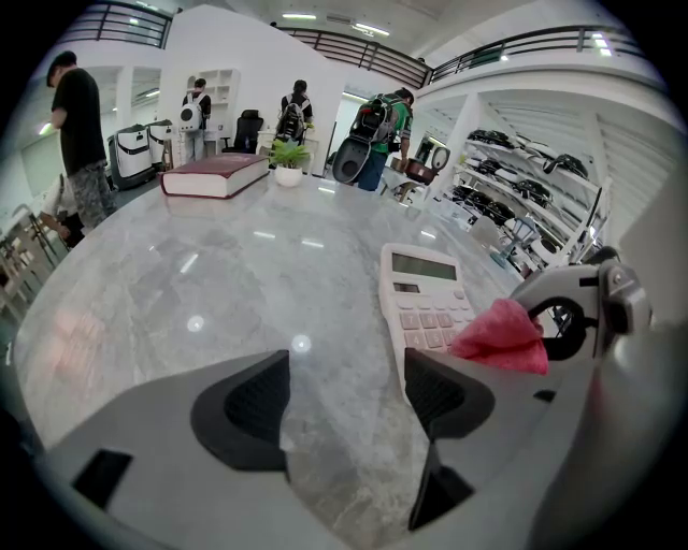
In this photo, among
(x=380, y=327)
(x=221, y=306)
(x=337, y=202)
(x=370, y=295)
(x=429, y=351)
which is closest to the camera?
(x=429, y=351)

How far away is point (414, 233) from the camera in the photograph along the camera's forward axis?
337 mm

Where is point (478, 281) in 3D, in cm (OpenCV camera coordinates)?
(26.4, 1.7, 27.7)

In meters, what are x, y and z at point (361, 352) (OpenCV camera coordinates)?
(0.011, 0.063, 0.120)

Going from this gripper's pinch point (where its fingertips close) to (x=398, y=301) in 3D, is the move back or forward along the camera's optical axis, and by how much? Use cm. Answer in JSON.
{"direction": "forward", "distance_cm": 2.9}

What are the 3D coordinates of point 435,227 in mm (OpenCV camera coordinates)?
(260, -137, 437)

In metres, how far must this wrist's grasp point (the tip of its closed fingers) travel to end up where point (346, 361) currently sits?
0.01

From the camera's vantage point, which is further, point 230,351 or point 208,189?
point 208,189

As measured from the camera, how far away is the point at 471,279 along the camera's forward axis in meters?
0.27

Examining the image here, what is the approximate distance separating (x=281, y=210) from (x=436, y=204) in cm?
258.9

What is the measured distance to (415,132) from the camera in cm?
356.0

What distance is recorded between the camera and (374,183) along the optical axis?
58.87 inches

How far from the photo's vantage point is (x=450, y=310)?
0.489 feet

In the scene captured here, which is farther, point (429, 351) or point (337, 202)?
point (337, 202)

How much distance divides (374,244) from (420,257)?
9.0 centimetres

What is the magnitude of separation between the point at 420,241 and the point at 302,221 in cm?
23.4

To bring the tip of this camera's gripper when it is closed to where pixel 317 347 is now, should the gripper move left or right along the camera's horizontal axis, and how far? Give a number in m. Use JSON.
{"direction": "left", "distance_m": 0.031}

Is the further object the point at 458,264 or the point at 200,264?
the point at 458,264

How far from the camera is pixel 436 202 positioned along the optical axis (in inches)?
84.82

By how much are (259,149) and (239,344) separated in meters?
3.16

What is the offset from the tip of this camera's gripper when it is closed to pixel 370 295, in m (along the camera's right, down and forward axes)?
(0.015, -0.030, 0.056)

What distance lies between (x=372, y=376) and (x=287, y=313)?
0.08 m

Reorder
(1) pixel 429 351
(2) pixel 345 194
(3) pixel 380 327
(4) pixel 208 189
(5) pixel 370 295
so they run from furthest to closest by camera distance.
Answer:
(2) pixel 345 194, (4) pixel 208 189, (5) pixel 370 295, (3) pixel 380 327, (1) pixel 429 351

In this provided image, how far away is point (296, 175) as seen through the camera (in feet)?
1.03

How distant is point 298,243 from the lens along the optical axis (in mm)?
195

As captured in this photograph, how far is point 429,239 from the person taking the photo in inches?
13.52

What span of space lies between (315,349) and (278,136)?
264.2 centimetres
